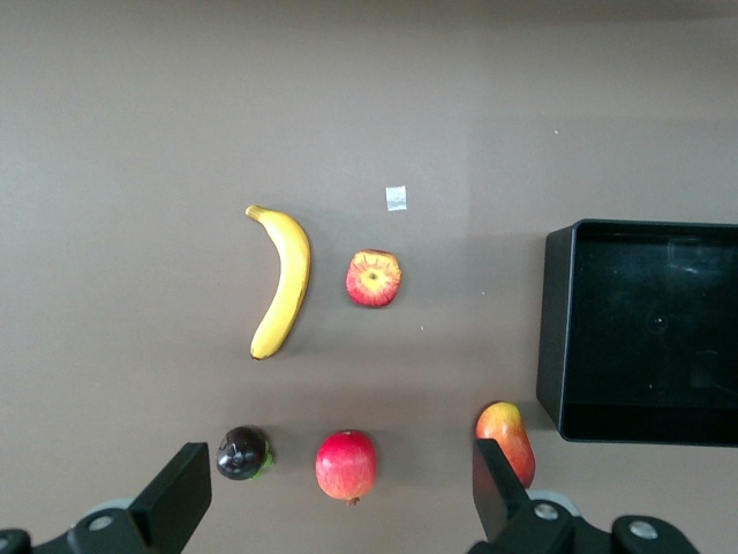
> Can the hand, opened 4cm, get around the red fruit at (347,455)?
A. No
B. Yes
A. No
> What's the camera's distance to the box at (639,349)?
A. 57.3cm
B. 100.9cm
A. 57.3cm
